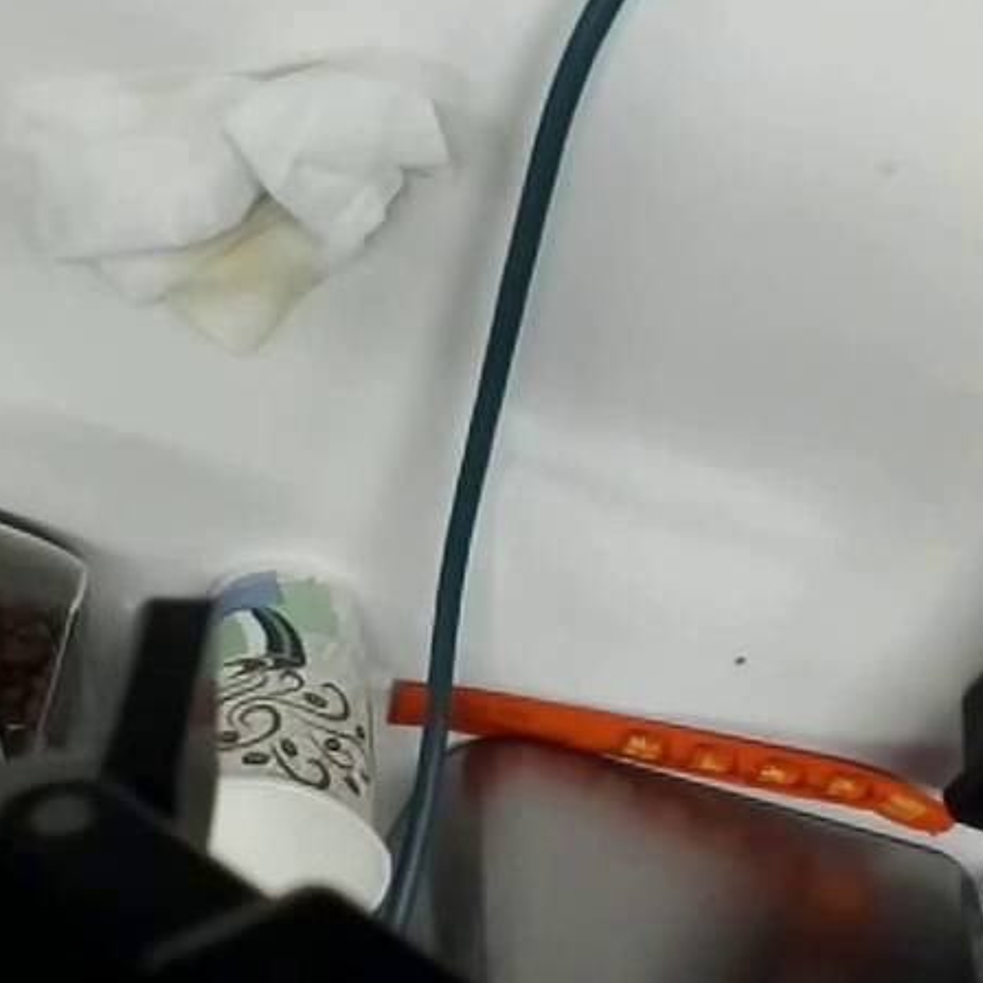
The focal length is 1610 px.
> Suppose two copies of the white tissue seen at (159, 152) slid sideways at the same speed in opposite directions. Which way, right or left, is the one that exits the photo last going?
Right.
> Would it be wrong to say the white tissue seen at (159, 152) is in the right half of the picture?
Yes.
